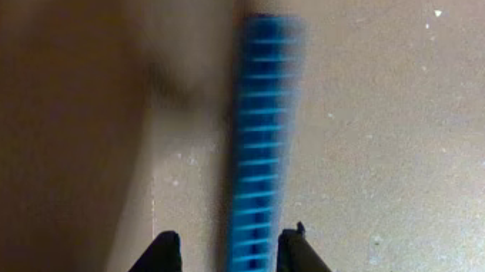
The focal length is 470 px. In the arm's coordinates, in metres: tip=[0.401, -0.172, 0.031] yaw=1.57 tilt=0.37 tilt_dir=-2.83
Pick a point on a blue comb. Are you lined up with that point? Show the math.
Blue comb: pixel (271, 33)
Where the gripper would land: (246, 197)
Offset right in the image ≈ 0.006 m
Offset up in the image ≈ 0.046 m
Image right, in the arm's axes = (cos(yaw), sin(yaw)) = (cos(1.57), sin(1.57)) = (0.001, 1.000)
Image up, in the arm's axes = (-sin(yaw), cos(yaw)) = (-1.000, 0.001)
Move = offset right × image right + offset up × image up = 0.006 × (0.001, 1.000) + 0.046 × (-1.000, 0.001) = (-0.046, 0.006) m
Target = tip + move = (0.401, -0.172) + (-0.046, 0.006) = (0.355, -0.166) m
Length of the move = √((-0.046)² + 0.006²) = 0.046 m
Lined up (within 0.02 m)? 0.046 ≥ 0.02, so no
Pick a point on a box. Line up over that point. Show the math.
Box: pixel (471, 181)
Where the gripper would land: (246, 197)
Offset right in the image ≈ 0.060 m
Offset up in the image ≈ 0.007 m
Image right, in the arm's axes = (cos(yaw), sin(yaw)) = (cos(1.57), sin(1.57)) = (0.001, 1.000)
Image up, in the arm's axes = (-sin(yaw), cos(yaw)) = (-1.000, 0.001)
Move = offset right × image right + offset up × image up = 0.060 × (0.001, 1.000) + 0.007 × (-1.000, 0.001) = (-0.007, 0.060) m
Target = tip + move = (0.401, -0.172) + (-0.007, 0.060) = (0.394, -0.112) m
Length of the move = √((-0.007)² + 0.060²) = 0.060 m
Lined up to begin with (within 0.02 m)? 0.060 ≥ 0.02, so no
